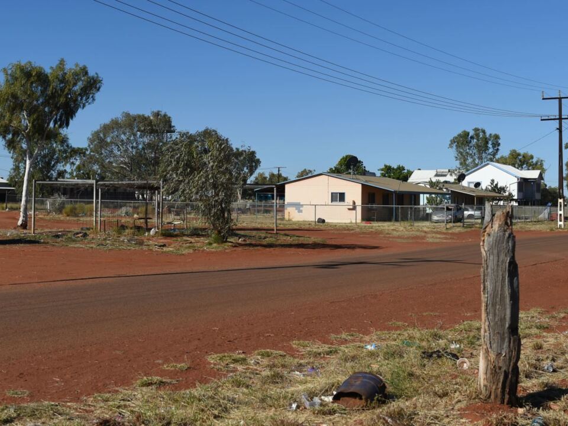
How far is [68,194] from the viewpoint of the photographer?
73544 millimetres

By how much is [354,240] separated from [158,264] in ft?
50.7

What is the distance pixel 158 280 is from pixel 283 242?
1480cm

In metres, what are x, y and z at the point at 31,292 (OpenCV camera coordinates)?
(-5.17, 1.63, 13.52)

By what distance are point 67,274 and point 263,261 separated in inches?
275

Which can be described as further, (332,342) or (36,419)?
(332,342)

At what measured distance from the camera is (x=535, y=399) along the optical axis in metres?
6.17

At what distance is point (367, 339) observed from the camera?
938 centimetres

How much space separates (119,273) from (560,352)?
12072 mm

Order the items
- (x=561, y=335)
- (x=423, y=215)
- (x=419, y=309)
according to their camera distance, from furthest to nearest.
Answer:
1. (x=423, y=215)
2. (x=419, y=309)
3. (x=561, y=335)

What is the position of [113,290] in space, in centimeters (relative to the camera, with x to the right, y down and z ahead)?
(-364, 165, 1405)

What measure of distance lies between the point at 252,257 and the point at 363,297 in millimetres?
10796

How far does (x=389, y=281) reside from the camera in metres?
16.4

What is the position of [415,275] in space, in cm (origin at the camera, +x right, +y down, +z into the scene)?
(361, 172, 1784)

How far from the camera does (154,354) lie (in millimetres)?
8341

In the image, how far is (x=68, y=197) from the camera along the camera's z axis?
74807 mm

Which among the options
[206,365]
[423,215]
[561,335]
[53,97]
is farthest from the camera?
[423,215]

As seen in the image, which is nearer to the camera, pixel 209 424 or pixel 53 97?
pixel 209 424

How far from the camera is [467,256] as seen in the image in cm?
2448

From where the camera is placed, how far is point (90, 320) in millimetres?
10398

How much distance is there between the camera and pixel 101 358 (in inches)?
316

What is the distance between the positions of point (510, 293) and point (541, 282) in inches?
467

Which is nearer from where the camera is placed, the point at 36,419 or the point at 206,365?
the point at 36,419
